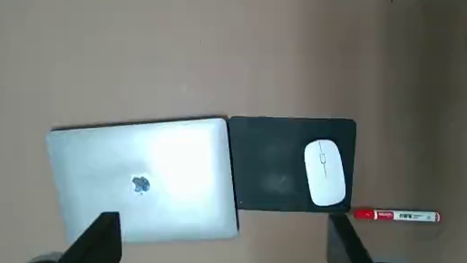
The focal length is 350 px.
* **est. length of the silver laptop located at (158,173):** 305 millimetres.
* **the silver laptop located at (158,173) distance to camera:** 593 millimetres.
